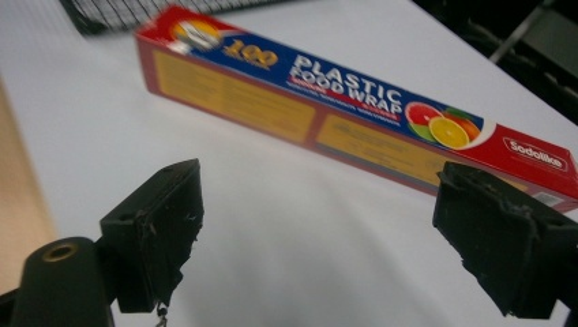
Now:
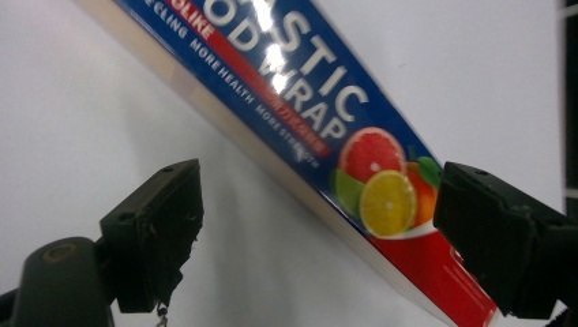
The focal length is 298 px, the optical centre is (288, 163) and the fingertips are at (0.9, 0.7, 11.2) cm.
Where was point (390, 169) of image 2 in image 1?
[435, 117]
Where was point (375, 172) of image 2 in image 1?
[429, 120]
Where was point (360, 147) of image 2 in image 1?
[413, 112]
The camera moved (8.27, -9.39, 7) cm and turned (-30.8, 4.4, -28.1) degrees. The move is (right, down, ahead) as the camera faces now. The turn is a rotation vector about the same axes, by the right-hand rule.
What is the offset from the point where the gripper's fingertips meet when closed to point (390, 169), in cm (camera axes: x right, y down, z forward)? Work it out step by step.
In image 1: (435, 117)
Lens distortion: small
With the camera's turn undone = (435, 117) rotated by (30.8, -4.4, 28.1) degrees = (478, 24)
Shift in y = 24 - 169 = -145 px
Pixels from centre = 24 - 163 = -139 px
Depth = (focal length * move down - pixels from centre * move ahead) / shift = (298 * (-9.39) - (-139) * 7) / (-145) = (-2798.22 - (-973)) / (-145) = -1825.22 / (-145) = 12.6 cm
Right of the camera = (x - centre x) * depth / focal length = (390 - 288) * 12.6 / 298 = 4.3 cm
Down from the camera = (y - centre y) * depth / focal length = (169 - 163) * 12.6 / 298 = 0.3 cm
Offset = (right, down, depth) - fingertips = (4.3, 0.3, 12.6) - (0.9, 0.7, 11.2) = (3.4, -0.4, 1.4) cm
Would the fingertips close on that exact spot? maybe
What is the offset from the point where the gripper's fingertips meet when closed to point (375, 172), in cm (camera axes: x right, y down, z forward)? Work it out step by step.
In image 1: (429, 120)
Lens distortion: small
With the camera's turn undone = (429, 120) rotated by (30.8, -4.4, 28.1) degrees = (470, 23)
Shift in y = 23 - 172 = -149 px
Pixels from centre = 23 - 163 = -140 px
Depth = (focal length * move down - pixels from centre * move ahead) / shift = (298 * (-9.39) - (-140) * 7) / (-149) = (-2798.22 - (-980)) / (-149) = -1818.22 / (-149) = 12.2 cm
Right of the camera = (x - centre x) * depth / focal length = (375 - 288) * 12.2 / 298 = 3.6 cm
Down from the camera = (y - centre y) * depth / focal length = (172 - 163) * 12.2 / 298 = 0.4 cm
Offset = (right, down, depth) - fingertips = (3.6, 0.4, 12.2) - (0.9, 0.7, 11.2) = (2.7, -0.3, 1.0) cm
Would the fingertips close on that exact spot? maybe
